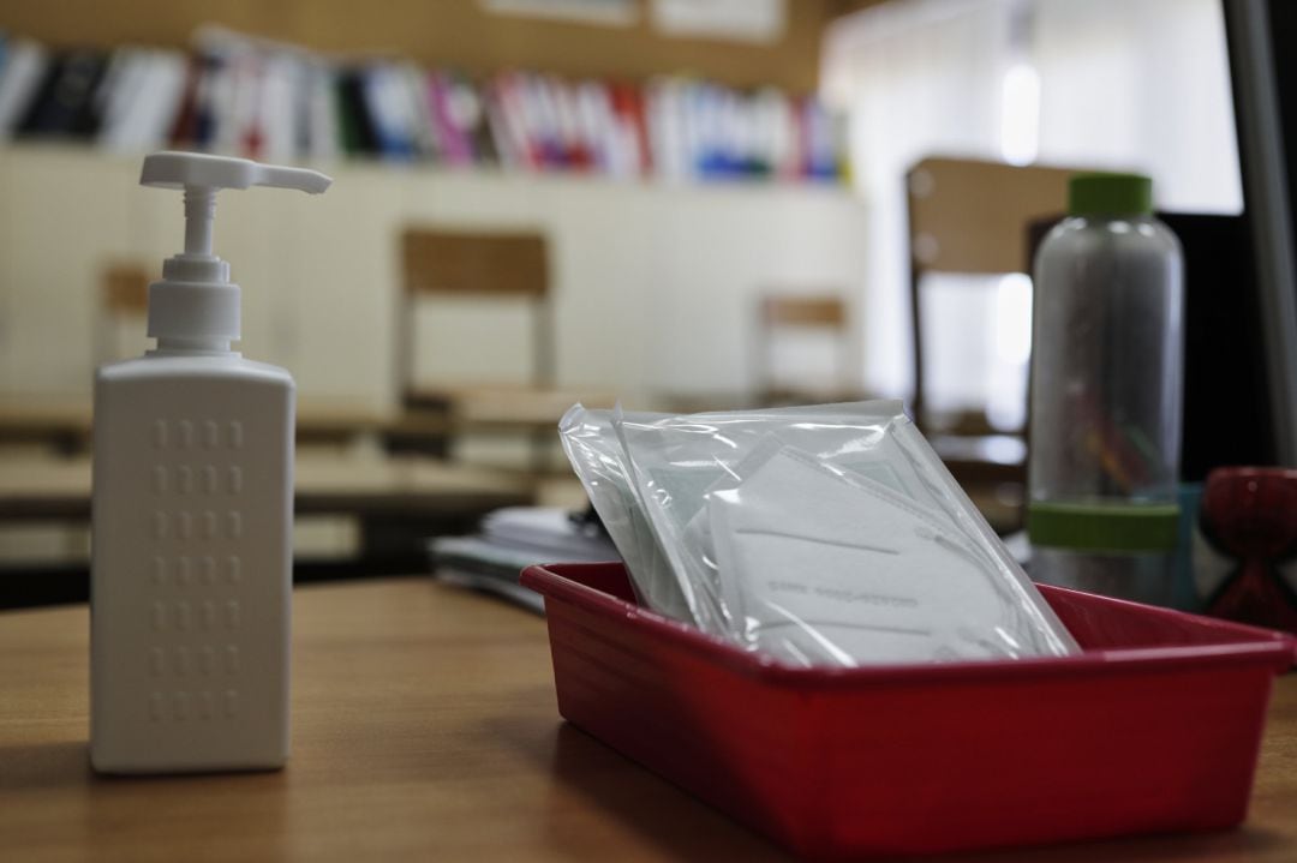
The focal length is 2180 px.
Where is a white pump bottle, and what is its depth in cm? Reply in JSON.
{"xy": [195, 516], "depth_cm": 68.4}
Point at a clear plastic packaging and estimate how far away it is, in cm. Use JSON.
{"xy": [810, 534], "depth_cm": 69.8}
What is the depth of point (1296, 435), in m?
1.061
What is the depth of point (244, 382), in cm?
68.4
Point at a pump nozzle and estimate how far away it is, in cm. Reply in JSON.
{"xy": [197, 269], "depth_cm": 70.8}
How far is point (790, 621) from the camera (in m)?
0.662
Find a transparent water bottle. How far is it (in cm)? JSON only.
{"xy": [1105, 395], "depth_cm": 104.8}
